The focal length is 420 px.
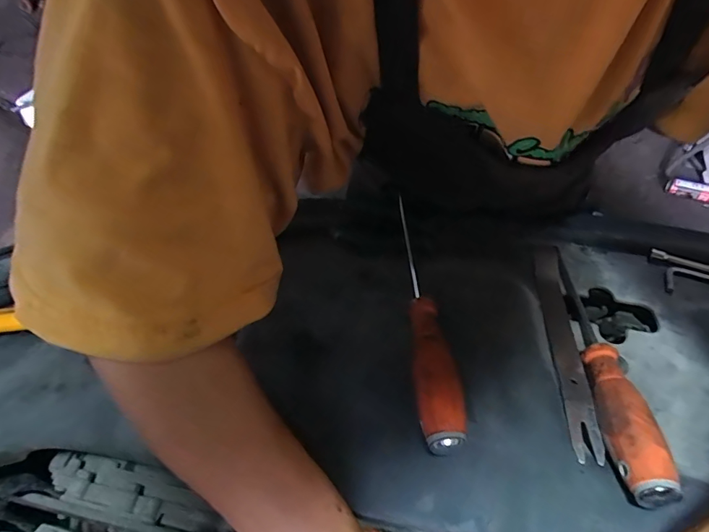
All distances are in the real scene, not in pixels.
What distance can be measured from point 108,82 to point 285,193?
0.11m

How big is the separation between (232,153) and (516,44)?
147mm

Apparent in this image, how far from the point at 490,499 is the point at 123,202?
0.28 m

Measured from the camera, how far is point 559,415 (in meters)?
0.30

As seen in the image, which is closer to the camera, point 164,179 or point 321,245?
point 164,179

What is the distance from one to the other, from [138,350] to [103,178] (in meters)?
0.09

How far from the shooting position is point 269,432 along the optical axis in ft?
0.82

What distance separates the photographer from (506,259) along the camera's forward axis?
43.9 centimetres

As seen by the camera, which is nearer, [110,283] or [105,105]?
[105,105]

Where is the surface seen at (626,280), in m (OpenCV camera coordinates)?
(0.267, 0.014, 0.404)

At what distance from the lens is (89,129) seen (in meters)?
0.20

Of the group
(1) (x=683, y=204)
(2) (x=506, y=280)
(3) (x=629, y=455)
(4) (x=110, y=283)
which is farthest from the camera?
(1) (x=683, y=204)

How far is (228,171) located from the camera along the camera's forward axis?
0.22m

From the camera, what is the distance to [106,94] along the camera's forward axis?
190 millimetres

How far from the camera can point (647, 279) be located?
1.357 feet

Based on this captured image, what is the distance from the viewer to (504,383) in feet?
1.02

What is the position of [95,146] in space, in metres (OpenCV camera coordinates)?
(-0.120, -0.056, 0.201)

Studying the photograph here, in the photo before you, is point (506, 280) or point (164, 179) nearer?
point (164, 179)

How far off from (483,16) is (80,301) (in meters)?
0.24

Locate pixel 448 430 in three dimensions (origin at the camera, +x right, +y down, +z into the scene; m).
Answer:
(0.060, 0.105, 0.267)

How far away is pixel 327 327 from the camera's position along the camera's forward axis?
0.36 metres

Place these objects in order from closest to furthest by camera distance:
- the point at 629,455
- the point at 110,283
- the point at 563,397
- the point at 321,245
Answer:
the point at 110,283, the point at 629,455, the point at 563,397, the point at 321,245
